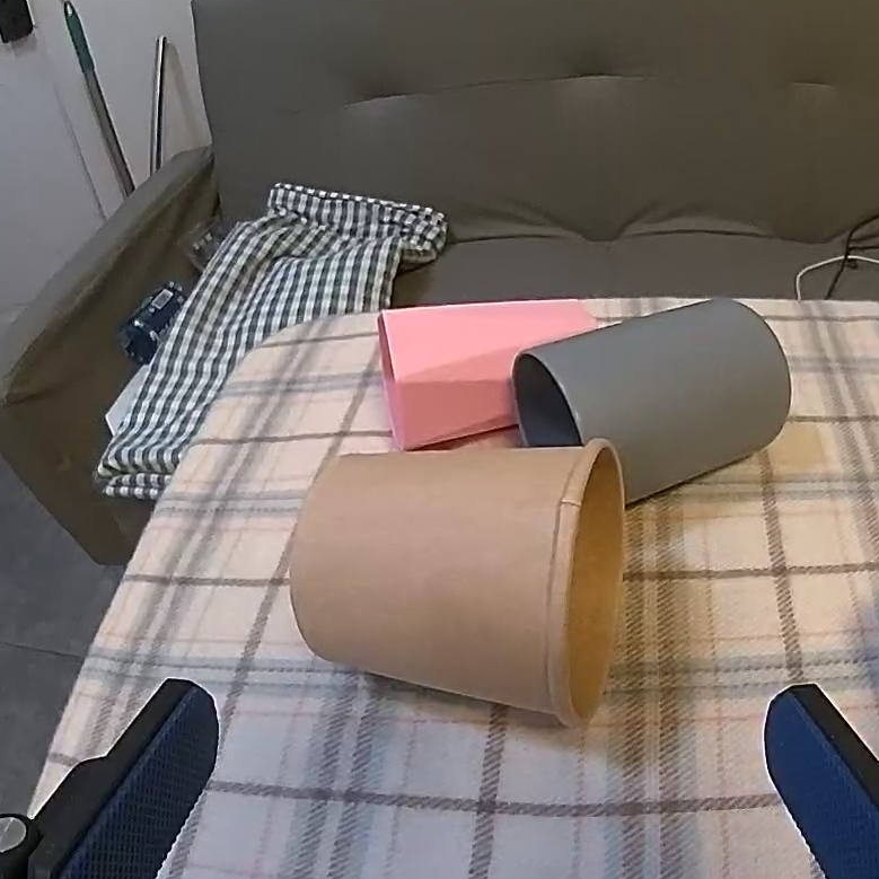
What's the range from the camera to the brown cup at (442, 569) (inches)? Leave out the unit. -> 7.2
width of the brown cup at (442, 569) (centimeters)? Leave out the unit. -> 7.0
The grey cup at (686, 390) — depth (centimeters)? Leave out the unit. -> 25.0
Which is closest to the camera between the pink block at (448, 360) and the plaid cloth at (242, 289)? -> pink block
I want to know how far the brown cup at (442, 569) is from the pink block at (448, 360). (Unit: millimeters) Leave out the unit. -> 126
